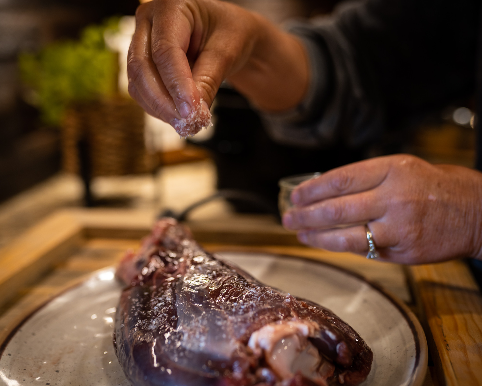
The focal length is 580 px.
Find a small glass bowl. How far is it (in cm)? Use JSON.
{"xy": [289, 187], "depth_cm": 44.7}
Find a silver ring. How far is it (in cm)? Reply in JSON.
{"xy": [370, 245], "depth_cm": 40.6}
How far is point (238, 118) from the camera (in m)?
0.660
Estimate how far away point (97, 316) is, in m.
0.411
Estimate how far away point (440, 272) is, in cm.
45.4
